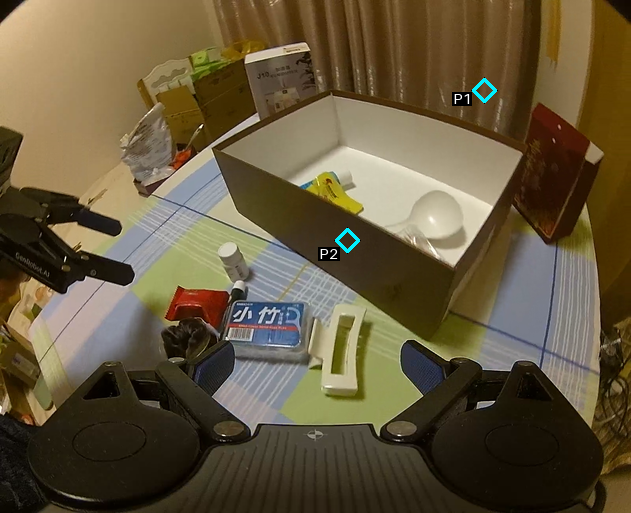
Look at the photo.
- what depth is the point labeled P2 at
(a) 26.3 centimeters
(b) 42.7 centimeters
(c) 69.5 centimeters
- a
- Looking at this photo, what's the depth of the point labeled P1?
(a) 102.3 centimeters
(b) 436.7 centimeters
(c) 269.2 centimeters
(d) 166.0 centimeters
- a
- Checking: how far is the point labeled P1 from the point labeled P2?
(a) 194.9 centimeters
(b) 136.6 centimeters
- b
